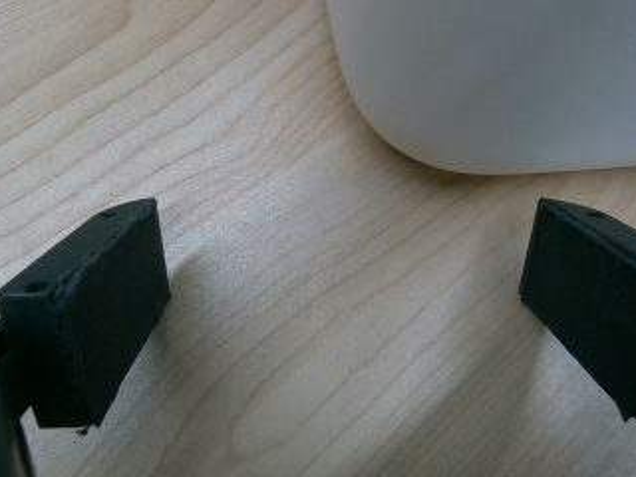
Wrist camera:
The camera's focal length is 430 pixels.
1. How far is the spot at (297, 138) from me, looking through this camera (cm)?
12.5 cm
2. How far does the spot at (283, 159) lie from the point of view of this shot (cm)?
12.2 cm
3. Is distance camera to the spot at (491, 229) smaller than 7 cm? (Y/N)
N
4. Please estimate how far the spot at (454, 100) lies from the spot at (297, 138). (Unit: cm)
5.1 cm
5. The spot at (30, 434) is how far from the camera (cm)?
9.1 cm
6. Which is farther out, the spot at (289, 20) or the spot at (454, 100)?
the spot at (289, 20)
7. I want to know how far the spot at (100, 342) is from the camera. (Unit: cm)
7.1 cm
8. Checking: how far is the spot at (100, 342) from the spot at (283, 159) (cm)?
7.0 cm
